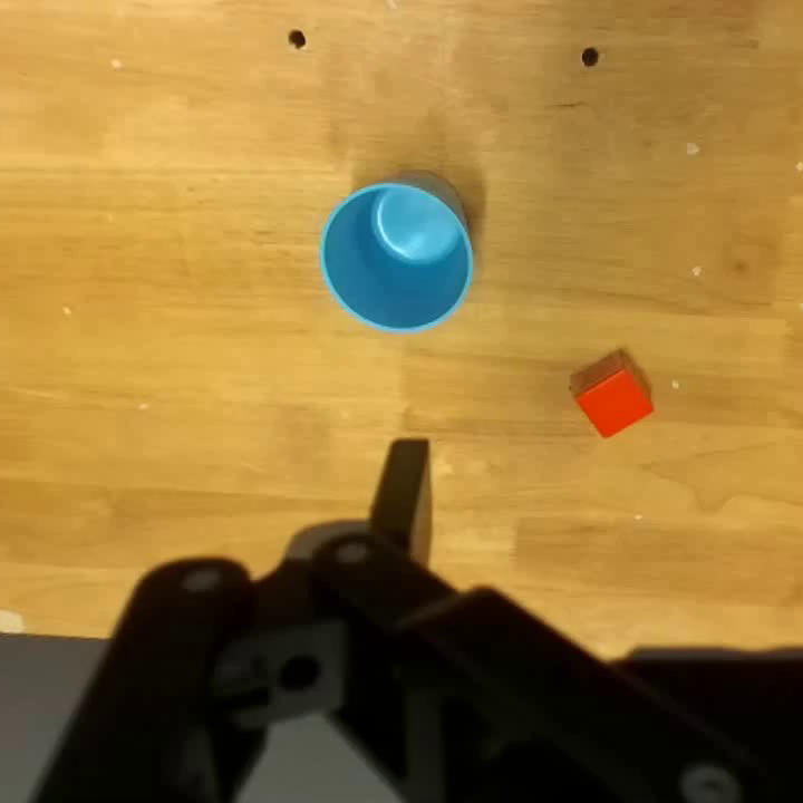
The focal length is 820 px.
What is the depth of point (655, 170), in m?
0.475
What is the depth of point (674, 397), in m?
0.539
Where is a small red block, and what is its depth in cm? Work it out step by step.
Pixel: (615, 400)
Endpoints: (594, 362), (632, 425)
Size in the image = √((632 − 594)² + (425 − 362)²) = 74 px
Actual size ≈ 4.7 cm
Distance from the camera = focal length × actual size / size in the image = 820 × 4.7 / 74 = 52.1 cm
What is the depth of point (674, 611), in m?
0.620
